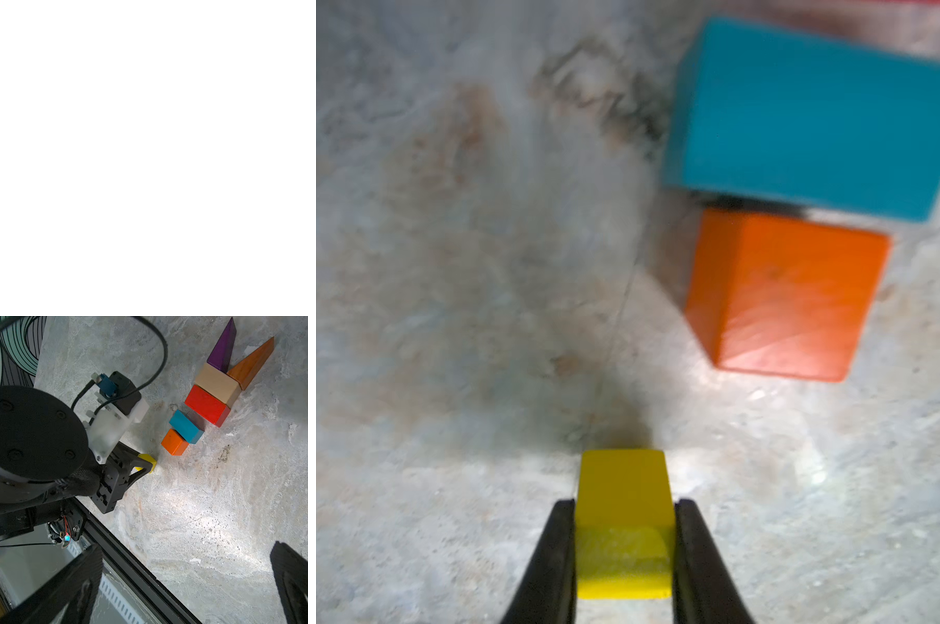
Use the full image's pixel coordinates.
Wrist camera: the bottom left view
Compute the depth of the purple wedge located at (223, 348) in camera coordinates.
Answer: 22.6 cm
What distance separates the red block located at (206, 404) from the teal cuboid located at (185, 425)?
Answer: 4.3 cm
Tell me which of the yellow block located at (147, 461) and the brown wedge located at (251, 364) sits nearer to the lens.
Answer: The brown wedge
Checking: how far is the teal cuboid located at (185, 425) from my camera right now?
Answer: 25.9 cm
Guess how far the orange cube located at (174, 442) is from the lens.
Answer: 27.2 cm
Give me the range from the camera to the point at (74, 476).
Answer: 22.1 cm
